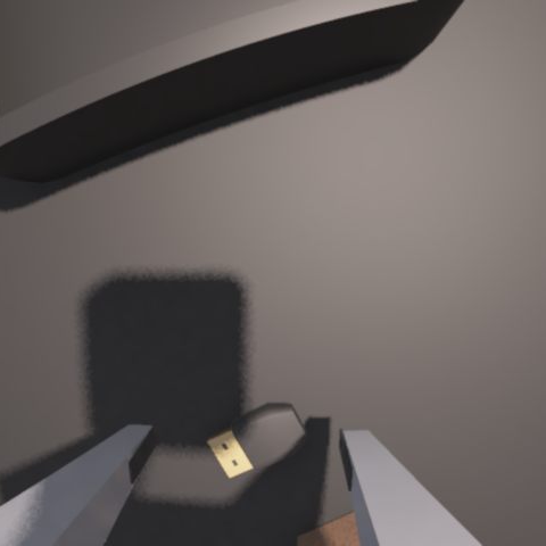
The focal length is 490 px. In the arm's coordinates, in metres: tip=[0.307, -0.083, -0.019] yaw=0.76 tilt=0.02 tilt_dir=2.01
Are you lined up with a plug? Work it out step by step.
Plug: at (259, 438)
Spot straight below the gripper: (254, 396)
Offset right in the image ≈ 0.002 m
Offset up in the image ≈ -0.011 m
Image right, in the arm's axes = (cos(yaw), sin(yaw)) = (cos(0.76), sin(0.76)) = (0.725, 0.689)
Image up, in the arm's axes = (-sin(yaw), cos(yaw)) = (-0.689, 0.725)
Move = offset right · image right + offset up · image up = 0.002 · (0.725, 0.689) + (-0.011) · (-0.689, 0.725) = (0.009, -0.007) m
New position = tip + move = (0.307, -0.083) + (0.009, -0.007) = (0.316, -0.090) m
Length of the move = √(0.009² + (-0.007)²) = 0.011 m
Lined up (within 0.02 m)? 0.011 < 0.02, so yes
